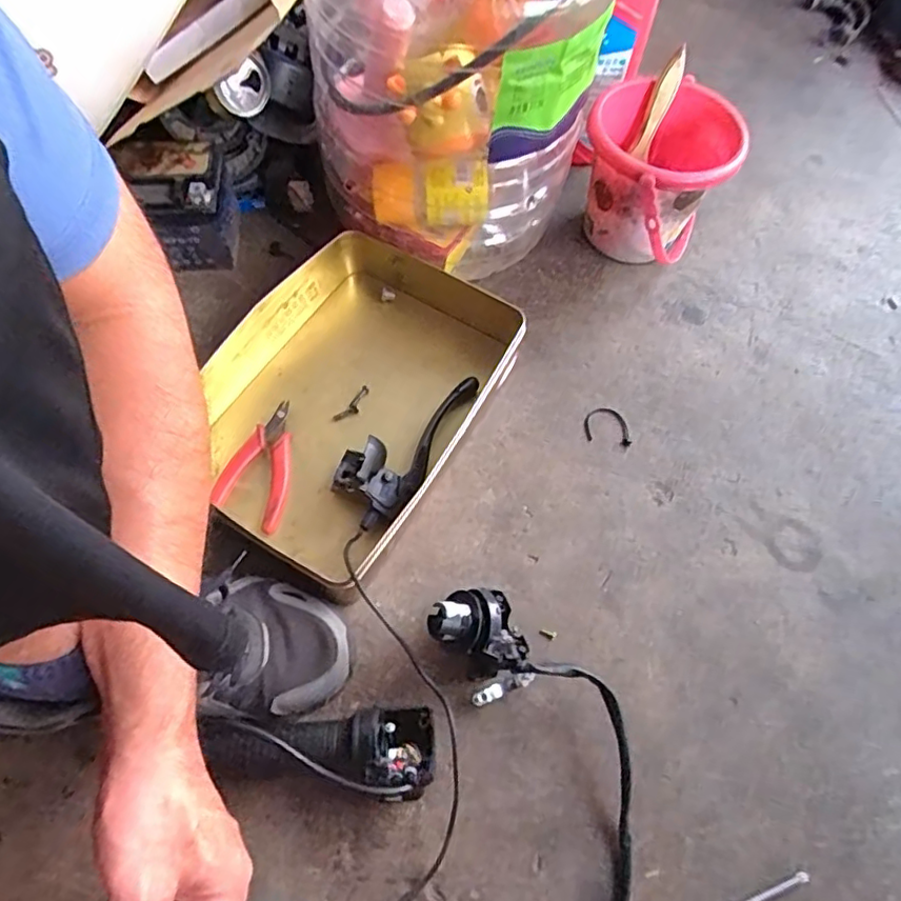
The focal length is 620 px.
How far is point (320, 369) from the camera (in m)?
0.520
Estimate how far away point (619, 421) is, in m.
0.583
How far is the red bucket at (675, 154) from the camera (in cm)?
63.1
